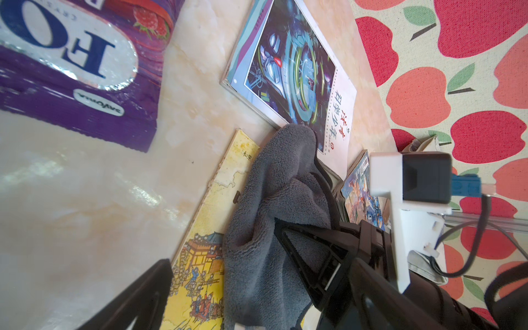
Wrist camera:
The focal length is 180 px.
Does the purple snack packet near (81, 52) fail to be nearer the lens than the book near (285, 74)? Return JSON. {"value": "no"}
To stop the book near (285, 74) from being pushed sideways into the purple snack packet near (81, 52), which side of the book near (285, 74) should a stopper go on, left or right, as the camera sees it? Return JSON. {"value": "left"}
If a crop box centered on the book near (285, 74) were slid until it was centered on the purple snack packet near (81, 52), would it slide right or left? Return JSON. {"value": "left"}
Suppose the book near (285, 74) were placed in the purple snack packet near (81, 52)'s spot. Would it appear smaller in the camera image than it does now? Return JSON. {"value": "no"}
